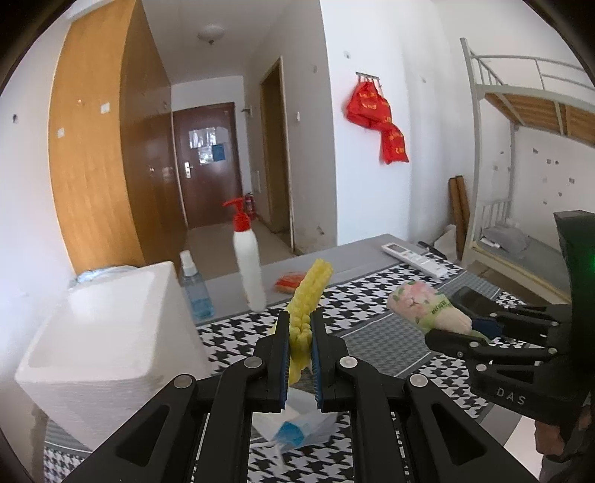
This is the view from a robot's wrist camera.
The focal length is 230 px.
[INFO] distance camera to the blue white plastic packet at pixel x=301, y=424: 5.6 inches.
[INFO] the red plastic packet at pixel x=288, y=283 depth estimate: 17.7 inches.
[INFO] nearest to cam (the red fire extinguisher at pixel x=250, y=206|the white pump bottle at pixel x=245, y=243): The white pump bottle.
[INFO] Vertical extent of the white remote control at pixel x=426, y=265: 0.8 inches.
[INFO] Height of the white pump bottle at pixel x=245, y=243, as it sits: 6.4 inches.
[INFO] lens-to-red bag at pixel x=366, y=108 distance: 44.2 inches.
